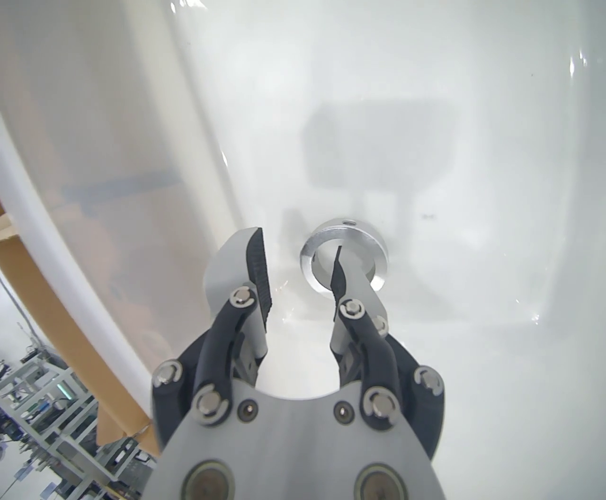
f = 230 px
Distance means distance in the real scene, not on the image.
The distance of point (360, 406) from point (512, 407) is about 18 cm.
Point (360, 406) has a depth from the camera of 6 cm.
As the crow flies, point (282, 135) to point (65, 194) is 11 cm.
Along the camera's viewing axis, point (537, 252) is 11 cm out.
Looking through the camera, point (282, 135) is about 12 cm away.
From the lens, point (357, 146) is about 11 cm away.
